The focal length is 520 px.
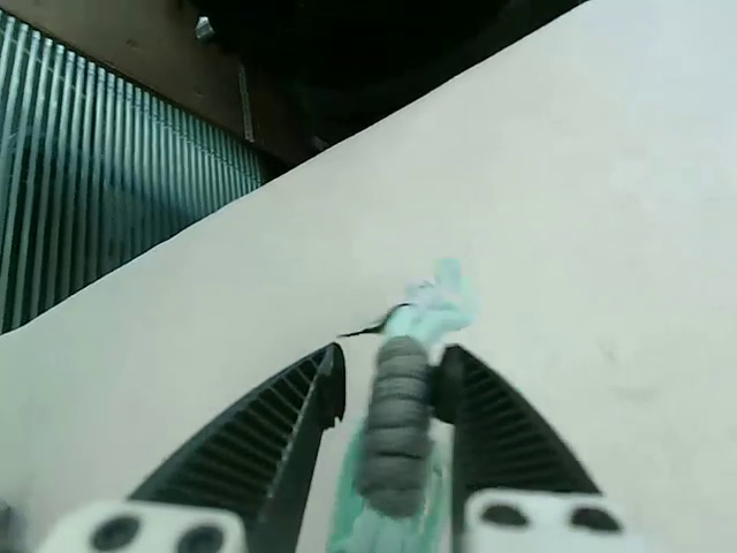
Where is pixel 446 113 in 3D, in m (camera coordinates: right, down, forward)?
(0.062, -0.113, 0.384)

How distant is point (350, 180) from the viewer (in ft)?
1.356

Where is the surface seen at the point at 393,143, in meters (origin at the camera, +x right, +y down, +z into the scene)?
(0.024, -0.096, 0.402)

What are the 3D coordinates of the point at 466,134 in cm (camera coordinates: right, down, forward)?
(7.4, -9.5, 37.1)

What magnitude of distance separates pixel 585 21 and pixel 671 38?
5.6 centimetres

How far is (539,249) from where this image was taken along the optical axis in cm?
32.7

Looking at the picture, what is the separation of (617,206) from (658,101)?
68 millimetres

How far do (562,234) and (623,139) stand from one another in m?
0.067

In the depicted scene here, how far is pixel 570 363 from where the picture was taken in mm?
301

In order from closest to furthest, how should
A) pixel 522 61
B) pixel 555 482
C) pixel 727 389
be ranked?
pixel 555 482 → pixel 727 389 → pixel 522 61

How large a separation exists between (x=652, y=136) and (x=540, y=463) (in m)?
0.283

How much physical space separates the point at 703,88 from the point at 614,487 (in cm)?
23.0

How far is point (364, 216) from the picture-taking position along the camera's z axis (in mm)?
398

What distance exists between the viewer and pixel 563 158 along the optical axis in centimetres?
33.3

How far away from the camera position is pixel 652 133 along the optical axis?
0.310m

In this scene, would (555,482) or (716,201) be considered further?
(716,201)

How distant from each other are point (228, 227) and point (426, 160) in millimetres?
198

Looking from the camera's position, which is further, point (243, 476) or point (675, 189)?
point (675, 189)

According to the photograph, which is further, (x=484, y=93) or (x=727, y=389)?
(x=484, y=93)

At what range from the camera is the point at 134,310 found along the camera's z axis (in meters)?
0.516

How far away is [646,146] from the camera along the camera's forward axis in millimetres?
310

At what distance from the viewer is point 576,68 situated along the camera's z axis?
0.343m

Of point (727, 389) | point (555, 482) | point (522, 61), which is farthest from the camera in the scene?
point (522, 61)
